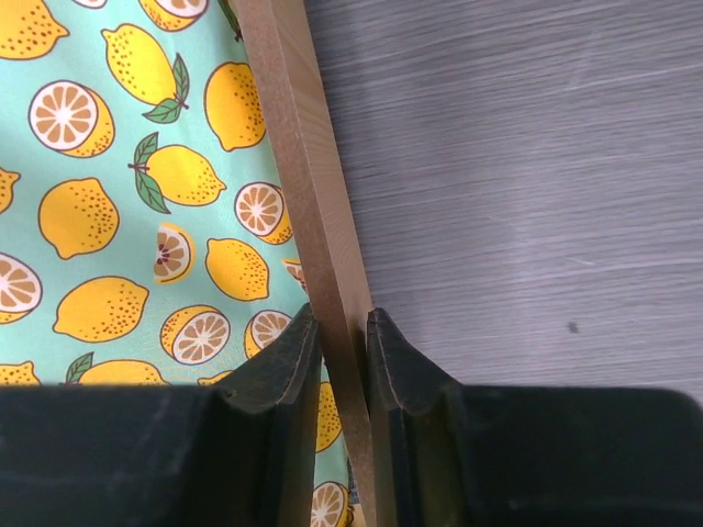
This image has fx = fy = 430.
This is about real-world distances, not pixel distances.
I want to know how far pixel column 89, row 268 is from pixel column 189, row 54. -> approximately 10.2 cm
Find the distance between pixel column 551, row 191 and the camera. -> approximately 21.2 cm
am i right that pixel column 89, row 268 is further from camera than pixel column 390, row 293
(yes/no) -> no
